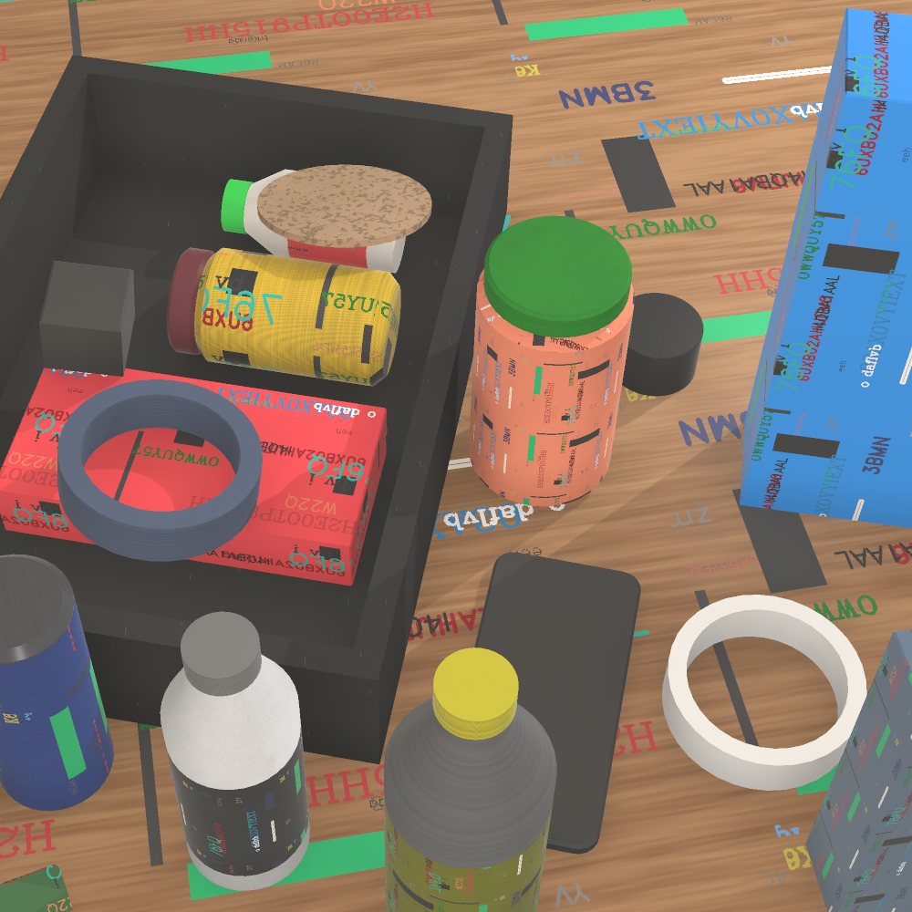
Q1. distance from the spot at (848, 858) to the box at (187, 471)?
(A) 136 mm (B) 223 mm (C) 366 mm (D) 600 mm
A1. C

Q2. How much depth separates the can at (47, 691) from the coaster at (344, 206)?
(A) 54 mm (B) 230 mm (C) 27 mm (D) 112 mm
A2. B

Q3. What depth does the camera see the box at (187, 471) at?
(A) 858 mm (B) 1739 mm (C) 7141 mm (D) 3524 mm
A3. A

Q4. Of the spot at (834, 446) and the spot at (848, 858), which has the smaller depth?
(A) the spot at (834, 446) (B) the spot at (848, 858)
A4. B

